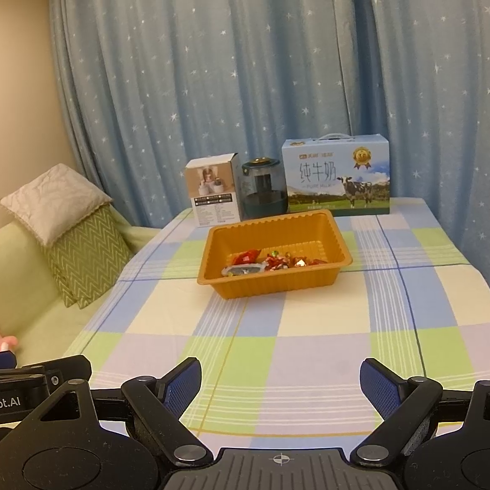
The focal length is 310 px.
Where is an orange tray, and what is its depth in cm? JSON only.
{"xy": [313, 236], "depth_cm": 69.3}
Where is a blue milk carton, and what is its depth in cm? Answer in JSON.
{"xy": [340, 173], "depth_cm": 75.0}
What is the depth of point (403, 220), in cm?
76.0
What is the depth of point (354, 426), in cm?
34.1
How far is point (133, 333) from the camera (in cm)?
53.2
